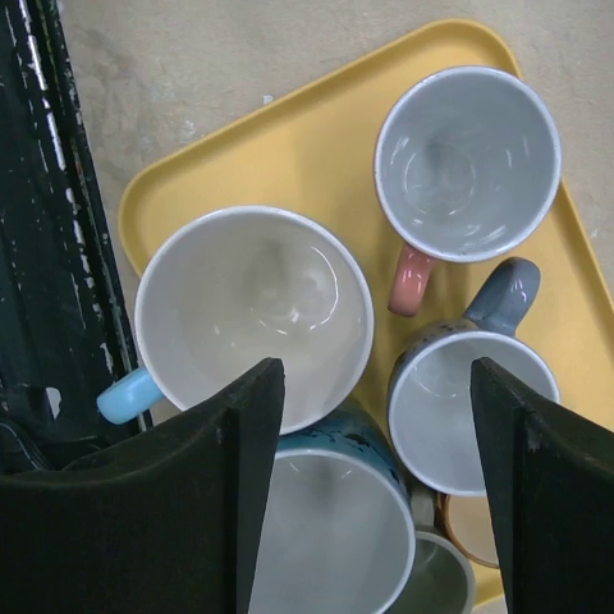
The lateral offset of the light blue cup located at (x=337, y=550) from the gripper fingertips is 0.02 m to the left.
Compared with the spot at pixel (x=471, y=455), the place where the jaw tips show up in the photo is higher.
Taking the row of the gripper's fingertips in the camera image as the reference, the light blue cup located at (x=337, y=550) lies below it.
